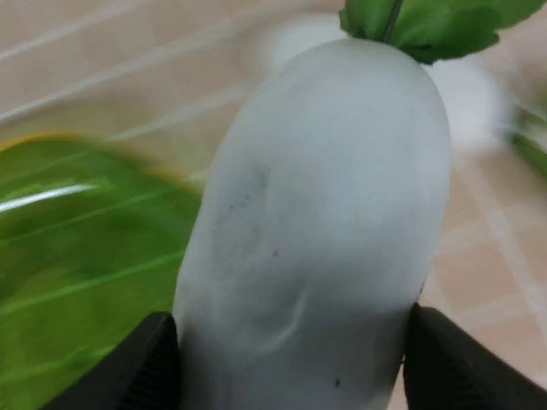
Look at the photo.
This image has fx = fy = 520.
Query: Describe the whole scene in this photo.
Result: A pale, rounded, elongated object with green leaves at its top end is held close to the camera between two dark gripper fingers. Behind it, out of focus, is a light tan surface with pale lines across it. A shiny, rounded green item sits on the left, and there is a bit more green at the right edge.
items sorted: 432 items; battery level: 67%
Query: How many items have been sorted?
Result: 432 items have been sorted.
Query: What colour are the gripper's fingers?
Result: Black.
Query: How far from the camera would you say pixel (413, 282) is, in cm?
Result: 10.6 centimeters
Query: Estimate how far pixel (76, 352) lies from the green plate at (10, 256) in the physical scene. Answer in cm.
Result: 6.3 centimeters
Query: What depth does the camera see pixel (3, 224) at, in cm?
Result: 27.3 centimeters
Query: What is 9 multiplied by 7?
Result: 9 multiplied by 7 is 63.
